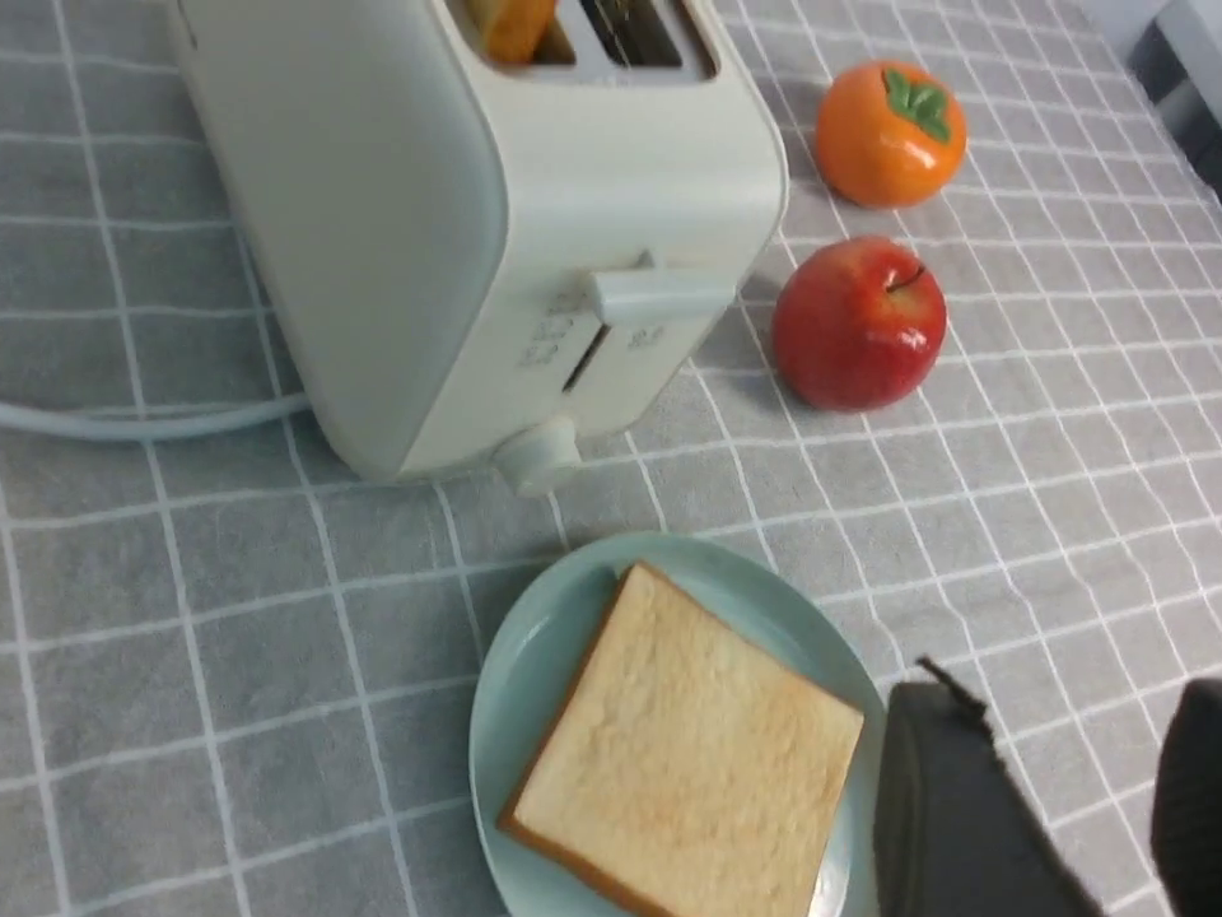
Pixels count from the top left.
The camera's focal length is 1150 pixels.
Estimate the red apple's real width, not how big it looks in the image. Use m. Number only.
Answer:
0.081
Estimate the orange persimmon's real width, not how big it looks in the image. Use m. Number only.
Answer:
0.085
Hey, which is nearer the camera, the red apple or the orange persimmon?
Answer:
red apple
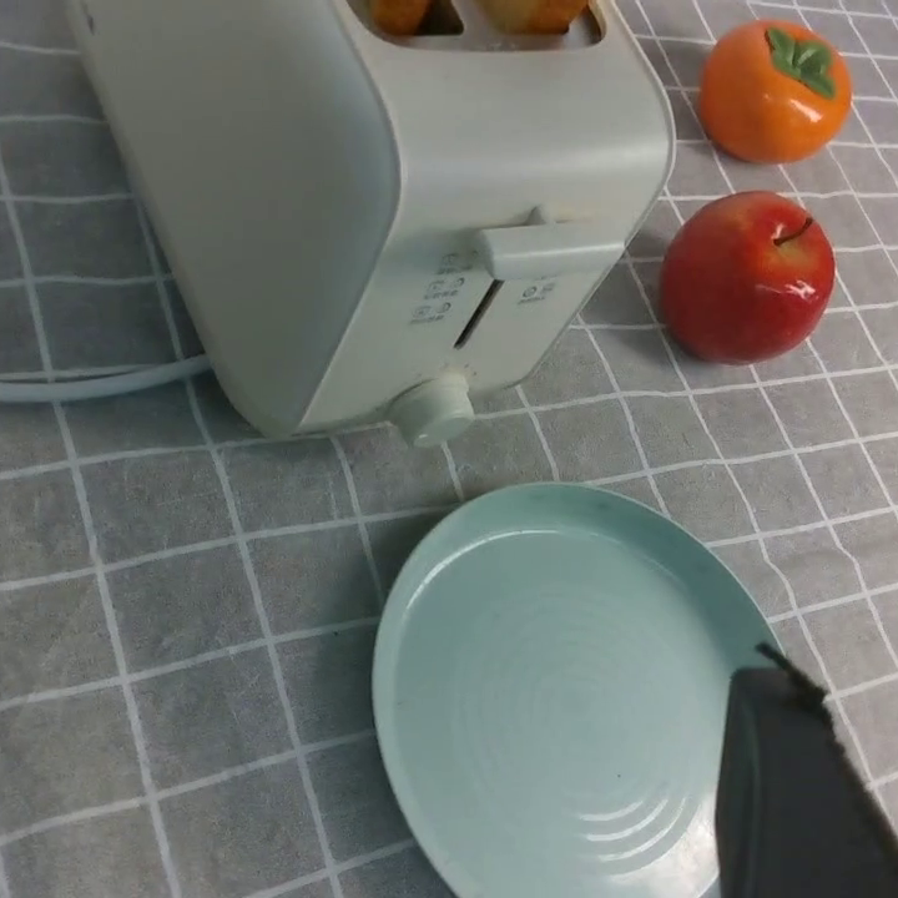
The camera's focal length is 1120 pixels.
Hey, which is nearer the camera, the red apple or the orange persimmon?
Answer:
red apple
